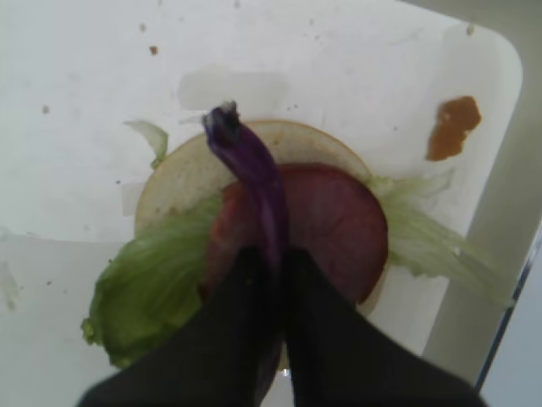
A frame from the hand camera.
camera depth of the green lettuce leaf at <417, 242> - 14.0 centimeters.
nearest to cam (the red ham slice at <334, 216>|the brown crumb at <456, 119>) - The red ham slice.
